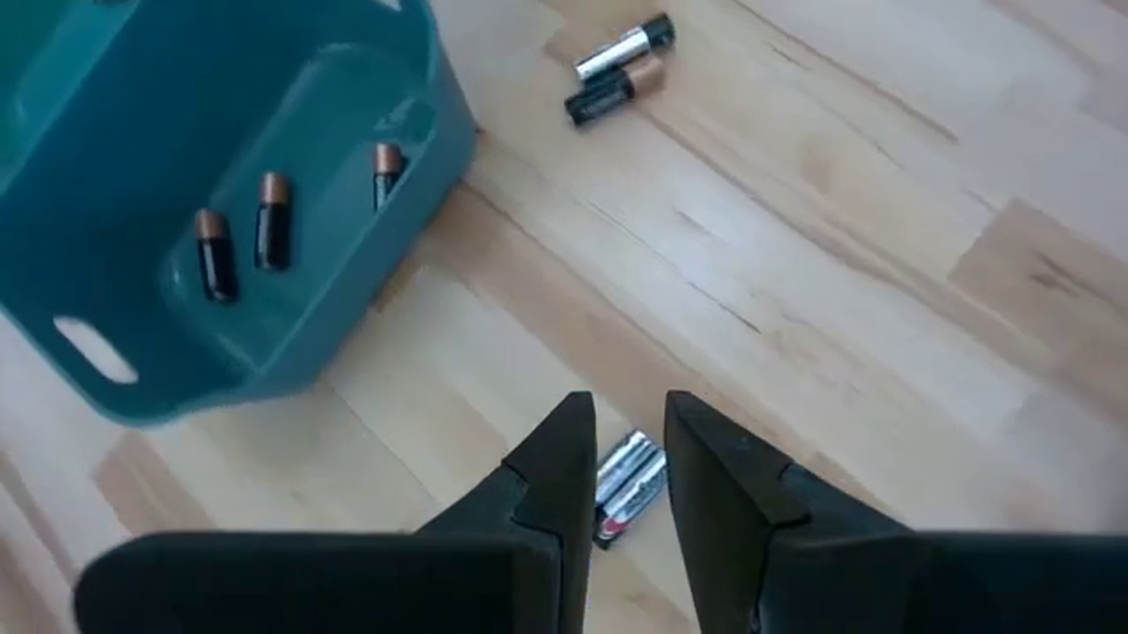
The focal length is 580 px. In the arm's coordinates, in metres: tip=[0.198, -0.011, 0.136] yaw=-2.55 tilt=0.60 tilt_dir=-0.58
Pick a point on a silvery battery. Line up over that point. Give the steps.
Silvery battery: pixel (644, 486)
Where the gripper would land: (680, 428)
Error right in the picture: about -0.015 m
Error up in the picture: about -0.025 m
Picture right, in the arm's axes = (cos(yaw), sin(yaw)) = (cos(-2.55), sin(-2.55)) = (-0.830, -0.558)
Picture up, in the arm's axes = (-sin(yaw), cos(yaw)) = (0.558, -0.830)
Move = error right * picture right + error up * picture up = -0.015 * (-0.830, -0.558) + (-0.025) * (0.558, -0.830) = (-0.002, 0.029) m
Goal = tip + move = (0.198, -0.011) + (-0.002, 0.029) = (0.196, 0.018) m
Length of the move = sqrt((-0.002)^2 + 0.029^2) = 0.029 m
Lined up already (within 0.02 m)? 0.029 >= 0.02, so no
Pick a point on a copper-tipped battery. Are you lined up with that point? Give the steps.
Copper-tipped battery: pixel (214, 240)
Where the gripper would land: (680, 428)
Error right in the picture: about -0.237 m
Error up in the picture: about 0.095 m
Picture right, in the arm's axes = (cos(yaw), sin(yaw)) = (cos(-2.55), sin(-2.55)) = (-0.830, -0.558)
Picture up, in the arm's axes = (-sin(yaw), cos(yaw)) = (0.558, -0.830)
Move = error right * picture right + error up * picture up = -0.237 * (-0.830, -0.558) + 0.095 * (0.558, -0.830) = (0.250, 0.053) m
Goal = tip + move = (0.198, -0.011) + (0.250, 0.053) = (0.448, 0.042) m
Length of the move = sqrt(0.250^2 + 0.053^2) = 0.256 m
Lined up (within 0.02 m)? 0.256 >= 0.02, so no
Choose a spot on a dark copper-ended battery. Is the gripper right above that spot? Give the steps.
Dark copper-ended battery: pixel (390, 155)
Where the gripper would land: (680, 428)
Error right in the picture: about -0.137 m
Error up in the picture: about 0.132 m
Picture right, in the arm's axes = (cos(yaw), sin(yaw)) = (cos(-2.55), sin(-2.55)) = (-0.830, -0.558)
Picture up, in the arm's axes = (-sin(yaw), cos(yaw)) = (0.558, -0.830)
Move = error right * picture right + error up * picture up = -0.137 * (-0.830, -0.558) + 0.132 * (0.558, -0.830) = (0.187, -0.033) m
Goal = tip + move = (0.198, -0.011) + (0.187, -0.033) = (0.385, -0.044) m
Length of the move = sqrt(0.187^2 + (-0.033)^2) = 0.190 m
Lined up (within 0.02 m)? 0.190 >= 0.02, so no
